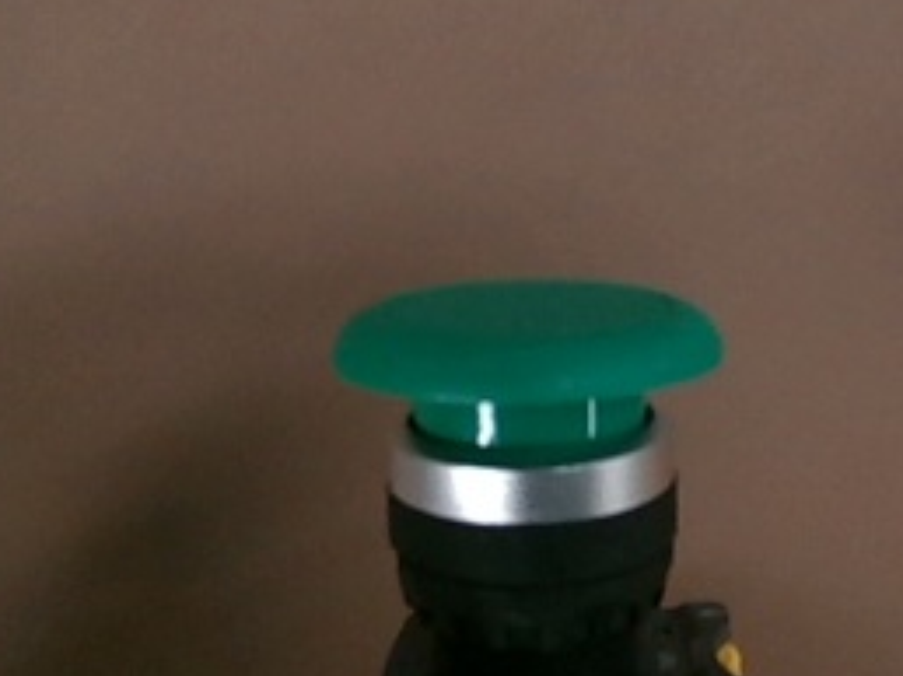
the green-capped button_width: 3.4 centimetres
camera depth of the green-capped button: 12.1 centimetres
